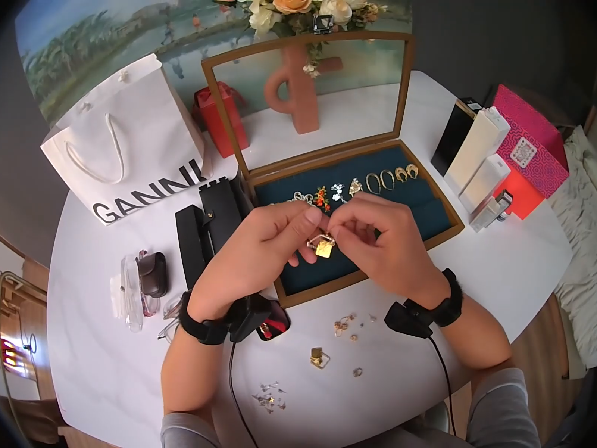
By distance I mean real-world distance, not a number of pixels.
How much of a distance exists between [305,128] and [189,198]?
1.051 ft

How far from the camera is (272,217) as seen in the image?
0.21 meters

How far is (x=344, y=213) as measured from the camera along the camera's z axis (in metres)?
0.22

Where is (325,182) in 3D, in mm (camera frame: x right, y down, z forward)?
(51, -77, 424)

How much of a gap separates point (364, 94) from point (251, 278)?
59.7cm

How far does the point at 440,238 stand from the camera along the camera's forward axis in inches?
14.35

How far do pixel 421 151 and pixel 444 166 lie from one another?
79 millimetres

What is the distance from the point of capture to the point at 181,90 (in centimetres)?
47.1

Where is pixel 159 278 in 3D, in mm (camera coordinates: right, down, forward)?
(-251, 98, 352)

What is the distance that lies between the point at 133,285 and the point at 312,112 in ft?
1.82

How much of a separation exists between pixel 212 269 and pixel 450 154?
47.6 centimetres

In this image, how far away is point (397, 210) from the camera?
0.641ft

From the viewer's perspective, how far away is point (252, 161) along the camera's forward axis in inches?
19.63

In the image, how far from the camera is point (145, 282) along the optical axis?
344 millimetres

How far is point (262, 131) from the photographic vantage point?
1.797ft

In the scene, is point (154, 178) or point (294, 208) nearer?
point (294, 208)

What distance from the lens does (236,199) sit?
0.42 meters

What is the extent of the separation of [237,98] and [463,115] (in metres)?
0.48

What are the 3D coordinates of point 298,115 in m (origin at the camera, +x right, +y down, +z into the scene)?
(0.000, -0.253, 0.491)
